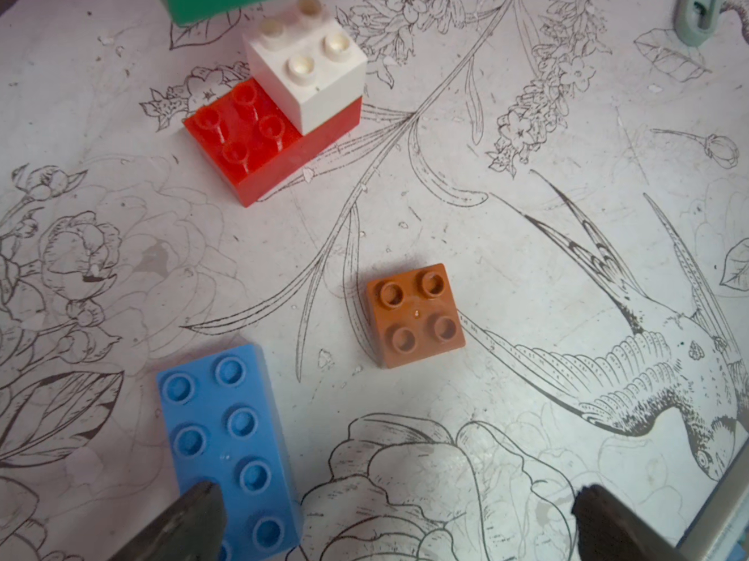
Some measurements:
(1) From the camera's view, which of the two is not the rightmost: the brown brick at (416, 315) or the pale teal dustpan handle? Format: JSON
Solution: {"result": "the brown brick"}
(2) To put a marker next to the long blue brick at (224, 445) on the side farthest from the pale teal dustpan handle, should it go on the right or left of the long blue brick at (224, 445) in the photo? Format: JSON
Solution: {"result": "left"}
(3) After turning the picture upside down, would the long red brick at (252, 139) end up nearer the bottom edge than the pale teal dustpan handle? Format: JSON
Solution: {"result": "no"}
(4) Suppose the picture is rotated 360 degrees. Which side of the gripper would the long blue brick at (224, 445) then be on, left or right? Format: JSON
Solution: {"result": "left"}
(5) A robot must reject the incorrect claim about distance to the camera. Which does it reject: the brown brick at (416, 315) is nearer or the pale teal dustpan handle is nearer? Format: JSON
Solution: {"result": "the pale teal dustpan handle is nearer"}
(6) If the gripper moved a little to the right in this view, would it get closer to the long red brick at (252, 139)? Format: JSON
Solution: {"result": "no"}
